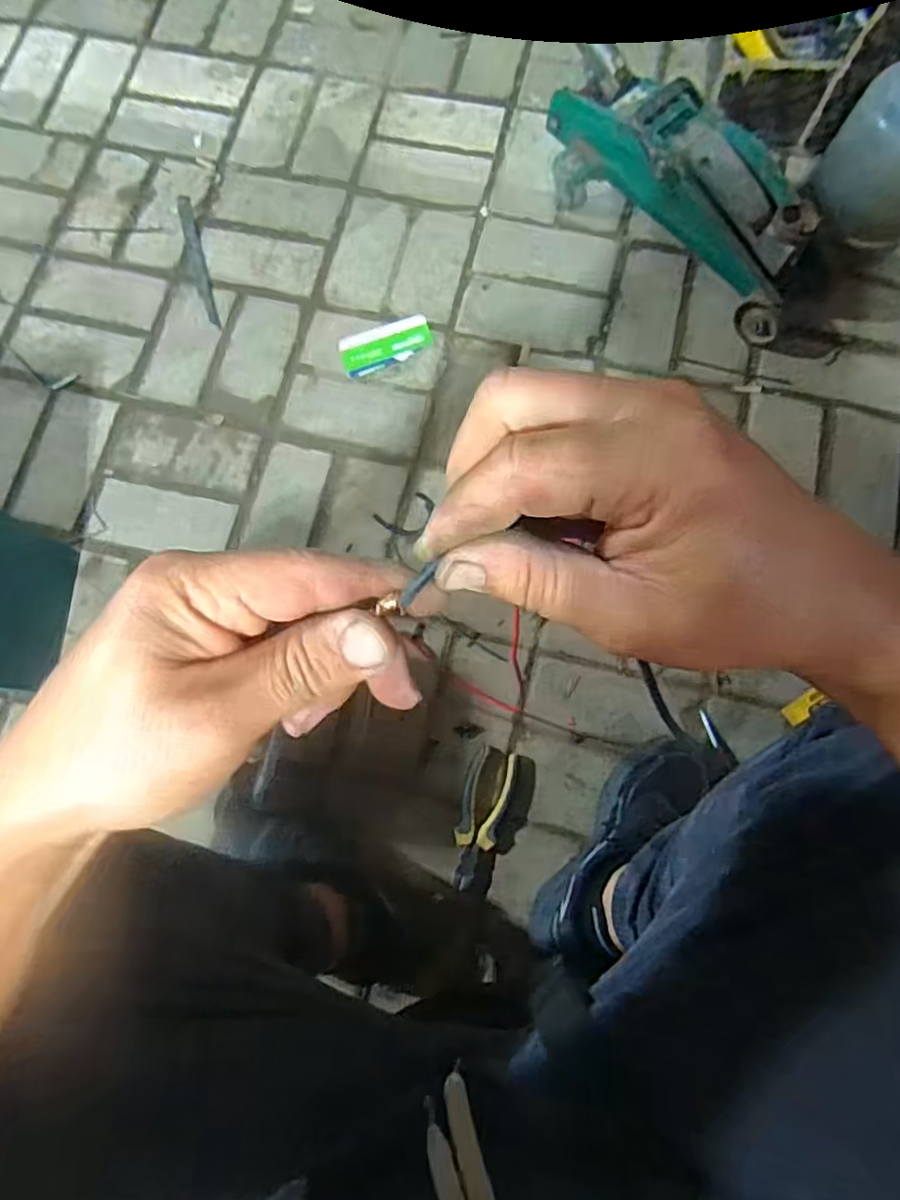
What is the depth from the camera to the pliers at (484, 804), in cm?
67.4
